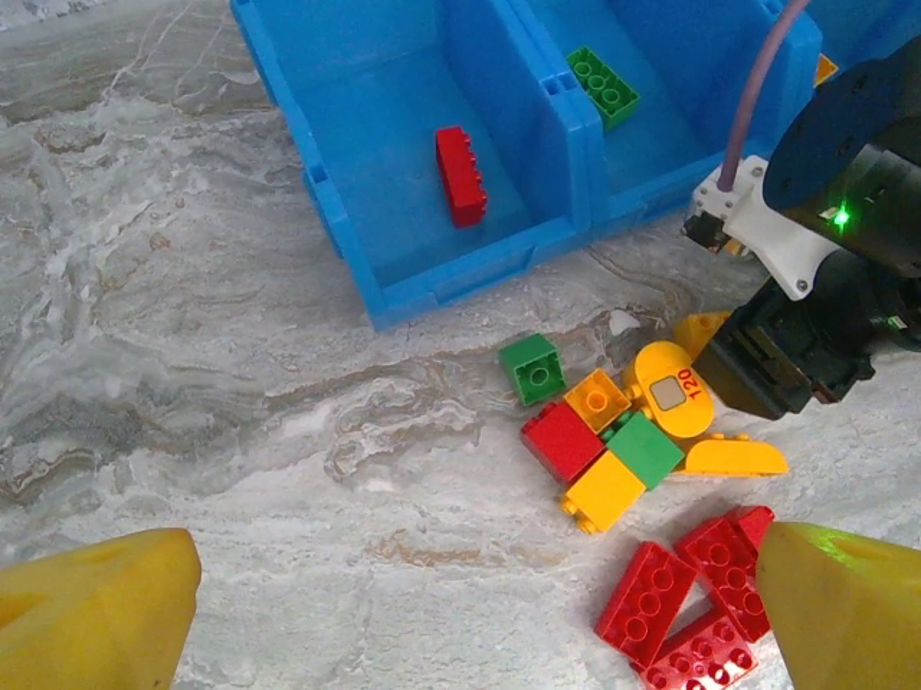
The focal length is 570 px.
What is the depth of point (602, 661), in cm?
33.6
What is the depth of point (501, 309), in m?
0.401
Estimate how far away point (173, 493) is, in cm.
36.0
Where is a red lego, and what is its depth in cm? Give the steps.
Position in the image: (643, 604)
Edges: (620, 650), (672, 555)
Size in pixels = √((672 - 620)² + (650 - 555)²) = 108 px
Actual size ≈ 6.2 cm
Distance from the camera = focal length · actual size / size in pixels = 570 · 6.2 / 108 = 32.7 cm
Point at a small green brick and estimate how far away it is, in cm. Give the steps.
Position in the image: (528, 360)
Edges: (520, 341), (549, 397)
Size in pixels = √((549 - 520)² + (397 - 341)²) = 63 px
Actual size ≈ 4.2 cm
Distance from the camera = focal length · actual size / size in pixels = 570 · 4.2 / 63 = 38.0 cm
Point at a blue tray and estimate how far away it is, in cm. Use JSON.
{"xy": [363, 75], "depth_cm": 45.2}
